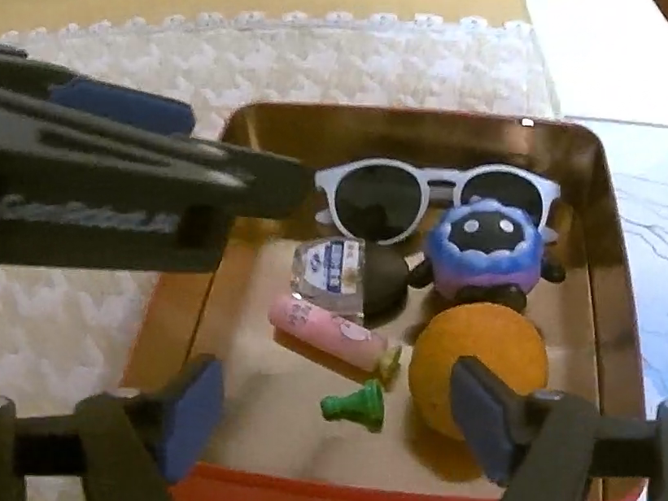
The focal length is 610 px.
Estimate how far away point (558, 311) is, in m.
0.27
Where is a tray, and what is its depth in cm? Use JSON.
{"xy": [399, 466], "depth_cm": 23.2}
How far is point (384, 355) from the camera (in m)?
0.24
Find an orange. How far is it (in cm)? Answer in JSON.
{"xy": [495, 333], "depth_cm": 21.1}
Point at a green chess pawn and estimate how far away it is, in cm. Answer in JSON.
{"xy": [363, 407], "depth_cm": 23.7}
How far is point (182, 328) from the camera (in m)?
0.25
